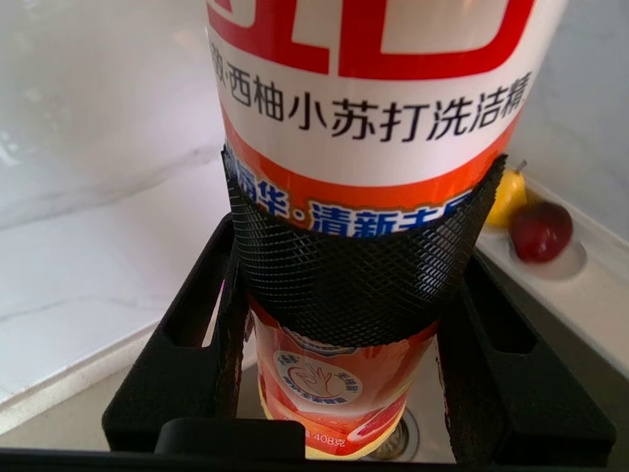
**Question:** camera to the spot at pixel 616,115 distance pls
(in centimeters) Answer in a sentence.
**Answer:** Looking through the camera, the spot at pixel 616,115 is about 52.8 cm away.

**Question:** Which is nearer to us in this shot, the spot at pixel 428,103 or the spot at pixel 555,299? Answer in a sentence.
**Answer:** Between the spot at pixel 428,103 and the spot at pixel 555,299, the one that comes first in depth is the spot at pixel 428,103.

**Question:** Compute the depth of the spot at pixel 609,68 in camera coordinates. (in centimeters) Answer in a sentence.
**Answer:** Seen from the camera, the spot at pixel 609,68 lies at a depth of 51.2 cm.

**Question:** Please identify which of the spot at pixel 166,36 and the spot at pixel 96,230 is nearest the camera. Answer in a sentence.
**Answer:** Of the two, the spot at pixel 166,36 and the spot at pixel 96,230, the one nearest the camera is the spot at pixel 166,36.

**Question:** The spot at pixel 366,271 — depth? (in centimeters) Answer in a sentence.
**Answer:** The spot at pixel 366,271 is at a depth of 7.8 cm.

**Question:** Please give distance of the spot at pixel 166,36 from the spot at pixel 555,299. (in centimeters) Answer in a sentence.
**Answer:** Measured point to point, the spot at pixel 166,36 and the spot at pixel 555,299 are 57.9 cm apart.

